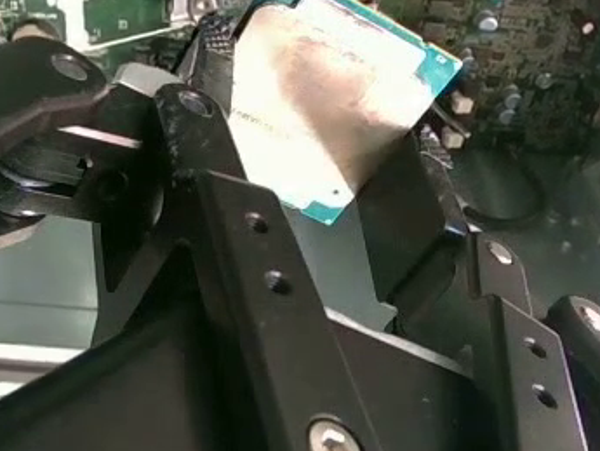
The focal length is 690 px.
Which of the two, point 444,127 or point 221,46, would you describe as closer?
point 221,46

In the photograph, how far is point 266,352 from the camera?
6.8 centimetres

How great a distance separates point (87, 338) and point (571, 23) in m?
0.247

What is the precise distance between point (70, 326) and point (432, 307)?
6.24 inches

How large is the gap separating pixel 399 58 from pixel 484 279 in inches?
2.07

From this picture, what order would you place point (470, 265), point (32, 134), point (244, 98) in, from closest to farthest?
point (32, 134) → point (470, 265) → point (244, 98)

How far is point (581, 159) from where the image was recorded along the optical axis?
0.334 meters

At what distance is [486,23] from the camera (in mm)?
303

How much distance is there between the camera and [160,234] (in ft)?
0.313

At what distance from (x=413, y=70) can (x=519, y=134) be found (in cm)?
22.6

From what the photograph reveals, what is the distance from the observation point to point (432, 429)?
0.080 meters

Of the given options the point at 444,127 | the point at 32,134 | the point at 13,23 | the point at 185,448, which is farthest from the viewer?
the point at 444,127

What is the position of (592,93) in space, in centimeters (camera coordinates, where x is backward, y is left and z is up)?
(-32.1, -13.5, 6.2)

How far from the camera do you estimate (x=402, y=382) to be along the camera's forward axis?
0.275ft

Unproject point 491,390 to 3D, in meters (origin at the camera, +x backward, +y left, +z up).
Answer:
(-0.087, -0.023, -0.020)

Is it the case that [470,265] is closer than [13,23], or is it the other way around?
[470,265]

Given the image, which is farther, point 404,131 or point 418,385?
point 404,131

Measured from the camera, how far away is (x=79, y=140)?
0.330 feet

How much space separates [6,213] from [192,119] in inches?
1.25

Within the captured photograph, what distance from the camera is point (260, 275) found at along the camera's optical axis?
0.077 metres

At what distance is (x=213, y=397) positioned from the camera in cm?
7.1

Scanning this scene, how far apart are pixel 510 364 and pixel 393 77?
72 millimetres

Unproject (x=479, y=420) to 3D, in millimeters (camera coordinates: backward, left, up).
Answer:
(-84, -21, -23)
